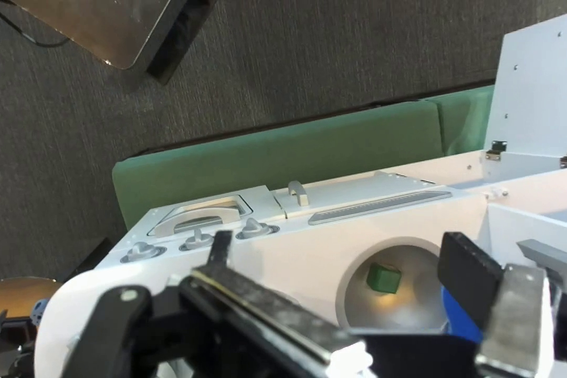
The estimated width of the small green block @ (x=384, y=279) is 4.3 centimeters.
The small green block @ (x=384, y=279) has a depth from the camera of 48.0 centimeters.
